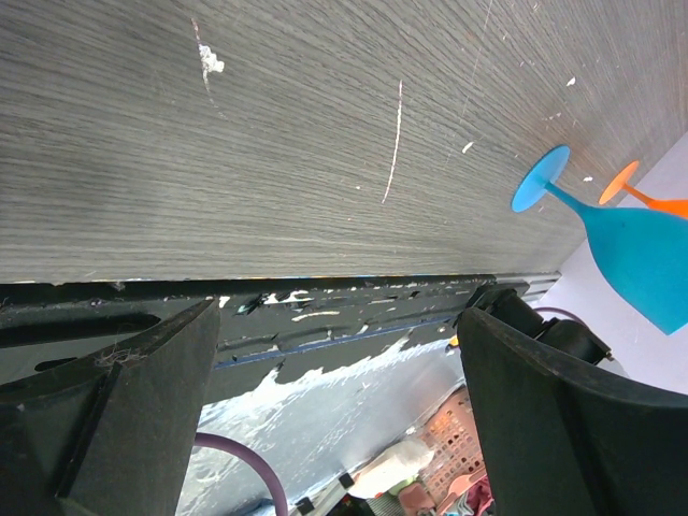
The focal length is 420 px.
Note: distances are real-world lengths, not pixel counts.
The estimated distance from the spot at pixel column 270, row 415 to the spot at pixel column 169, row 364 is 290 millimetres.
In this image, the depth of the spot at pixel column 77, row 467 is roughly 69 millimetres.
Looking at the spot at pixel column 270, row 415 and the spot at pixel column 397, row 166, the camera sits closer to the spot at pixel column 397, row 166.
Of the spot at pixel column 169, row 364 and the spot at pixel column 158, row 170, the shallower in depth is the spot at pixel column 169, row 364.
